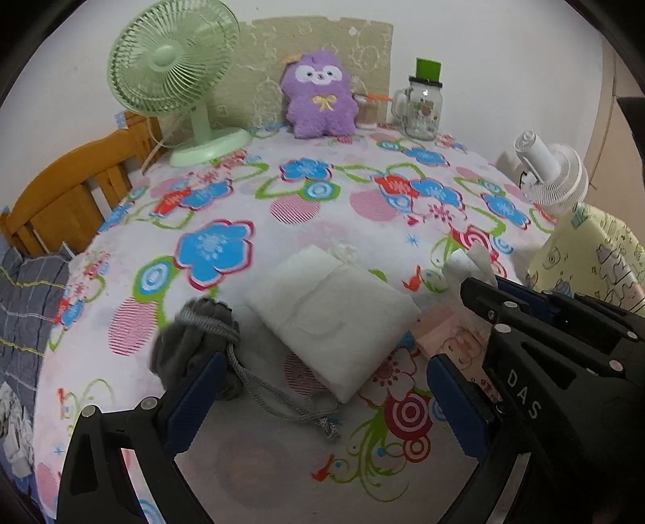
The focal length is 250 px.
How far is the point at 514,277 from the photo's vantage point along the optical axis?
0.189m

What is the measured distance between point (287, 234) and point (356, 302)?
11.1 centimetres

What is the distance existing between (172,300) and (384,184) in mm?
265

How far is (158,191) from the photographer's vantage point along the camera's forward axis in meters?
0.302

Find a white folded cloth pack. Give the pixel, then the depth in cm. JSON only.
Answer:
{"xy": [333, 312], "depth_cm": 13.8}

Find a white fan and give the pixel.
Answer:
[552, 173]

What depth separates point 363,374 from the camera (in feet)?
0.404

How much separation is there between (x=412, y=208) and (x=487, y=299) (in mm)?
166

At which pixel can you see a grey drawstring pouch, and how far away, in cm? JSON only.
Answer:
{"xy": [194, 347], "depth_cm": 11.6}

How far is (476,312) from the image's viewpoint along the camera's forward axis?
11.9 cm

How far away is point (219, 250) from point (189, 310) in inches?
3.72

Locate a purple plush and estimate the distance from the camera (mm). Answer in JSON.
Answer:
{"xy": [319, 95], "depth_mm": 359}

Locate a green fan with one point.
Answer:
(173,73)

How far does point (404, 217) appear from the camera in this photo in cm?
24.0

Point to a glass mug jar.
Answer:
[421,107]

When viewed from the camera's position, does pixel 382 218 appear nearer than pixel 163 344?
No

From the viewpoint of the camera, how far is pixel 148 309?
0.167 metres

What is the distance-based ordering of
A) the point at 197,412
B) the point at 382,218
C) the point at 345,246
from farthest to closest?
the point at 382,218 → the point at 345,246 → the point at 197,412

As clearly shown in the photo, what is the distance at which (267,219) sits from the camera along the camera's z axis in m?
0.237

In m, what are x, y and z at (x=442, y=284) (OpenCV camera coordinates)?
(0.094, 0.002, 0.184)

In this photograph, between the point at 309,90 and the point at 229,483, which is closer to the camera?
the point at 229,483

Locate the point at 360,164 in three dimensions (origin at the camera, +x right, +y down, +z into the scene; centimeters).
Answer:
(5.0, -16.7, 32.5)

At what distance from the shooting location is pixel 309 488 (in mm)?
96
